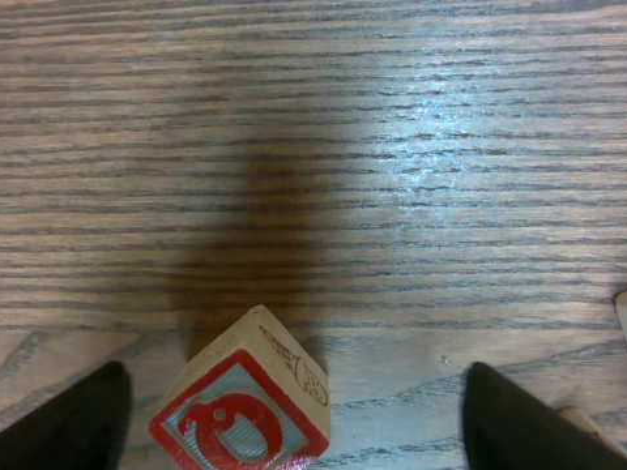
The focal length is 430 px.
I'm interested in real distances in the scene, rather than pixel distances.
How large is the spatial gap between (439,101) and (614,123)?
0.043 m

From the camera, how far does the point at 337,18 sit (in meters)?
0.107

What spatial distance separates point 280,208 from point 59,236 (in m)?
0.063

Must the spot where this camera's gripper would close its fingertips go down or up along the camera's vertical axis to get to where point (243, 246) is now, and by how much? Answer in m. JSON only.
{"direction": "up", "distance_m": 0.031}

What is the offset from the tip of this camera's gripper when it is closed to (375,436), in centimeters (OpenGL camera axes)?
(2.4, -2.3, -2.6)

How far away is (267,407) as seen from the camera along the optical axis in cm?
8.8

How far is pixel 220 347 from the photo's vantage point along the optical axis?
0.098 metres

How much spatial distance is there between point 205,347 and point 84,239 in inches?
1.81

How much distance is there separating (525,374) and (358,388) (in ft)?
0.148

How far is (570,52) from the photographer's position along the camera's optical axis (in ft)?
0.350

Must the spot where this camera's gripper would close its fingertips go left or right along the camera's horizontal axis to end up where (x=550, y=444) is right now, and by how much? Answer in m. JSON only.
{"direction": "right", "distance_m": 0.042}

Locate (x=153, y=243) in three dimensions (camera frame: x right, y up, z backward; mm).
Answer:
(-44, -2, -115)

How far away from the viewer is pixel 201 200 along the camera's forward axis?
0.114m

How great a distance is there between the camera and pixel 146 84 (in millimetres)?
110

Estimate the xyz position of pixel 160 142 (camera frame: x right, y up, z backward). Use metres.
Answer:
(-0.041, 0.025, -0.112)

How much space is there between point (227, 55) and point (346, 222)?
0.175 feet

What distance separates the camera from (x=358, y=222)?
0.113 meters

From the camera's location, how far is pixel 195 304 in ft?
0.384

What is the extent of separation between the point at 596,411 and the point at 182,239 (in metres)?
0.122

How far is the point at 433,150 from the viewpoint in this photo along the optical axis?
0.111m

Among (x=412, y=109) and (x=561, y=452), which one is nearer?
(x=561, y=452)

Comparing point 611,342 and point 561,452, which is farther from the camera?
point 611,342

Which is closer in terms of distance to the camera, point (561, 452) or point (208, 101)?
point (561, 452)

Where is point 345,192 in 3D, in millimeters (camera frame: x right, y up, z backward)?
(8, 11, -113)

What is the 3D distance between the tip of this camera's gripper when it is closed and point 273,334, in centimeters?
1.4
